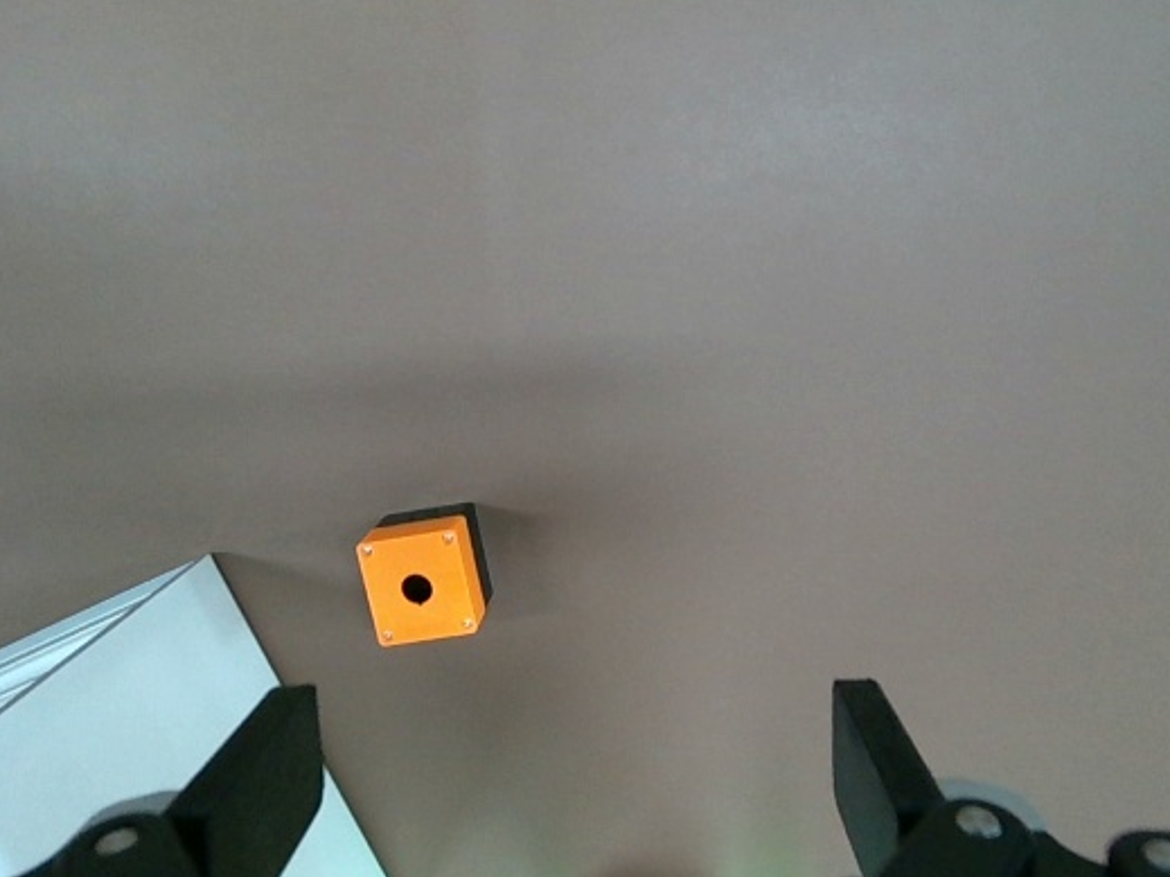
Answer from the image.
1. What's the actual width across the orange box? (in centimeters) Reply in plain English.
The orange box: about 8.4 centimeters.
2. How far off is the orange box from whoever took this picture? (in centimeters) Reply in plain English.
That's 60.5 centimeters.
